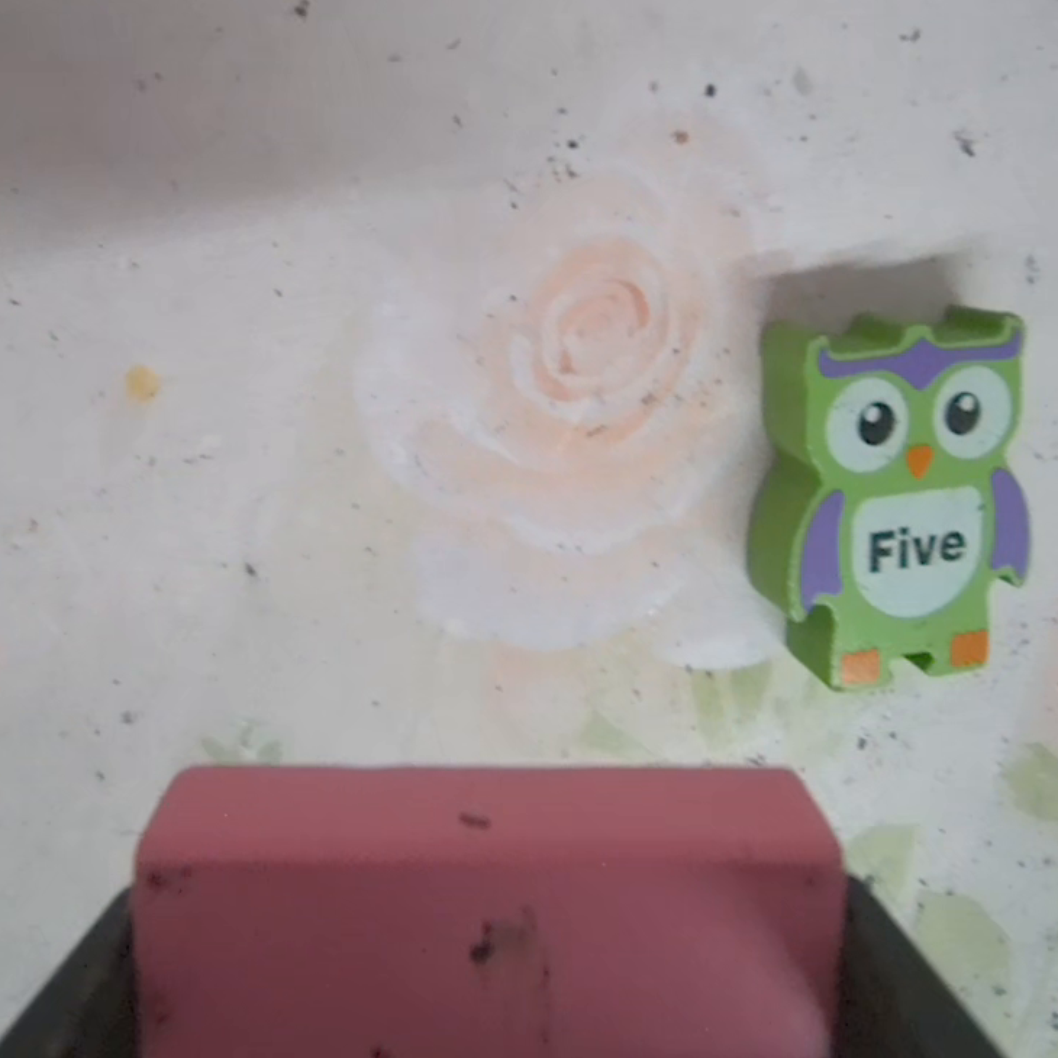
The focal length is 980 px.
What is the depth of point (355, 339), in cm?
18.6
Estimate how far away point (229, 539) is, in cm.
18.7
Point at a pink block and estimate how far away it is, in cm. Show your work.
Position in the image: (454, 967)
Opposite edges: (138, 968), (836, 968)
Apparent size = 836 - 138 = 698 px
Real size ~ 6.0 cm
Distance from the camera = focal length * real size / apparent size = 980 * 6.0 / 698 = 8.4 cm
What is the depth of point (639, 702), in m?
0.211
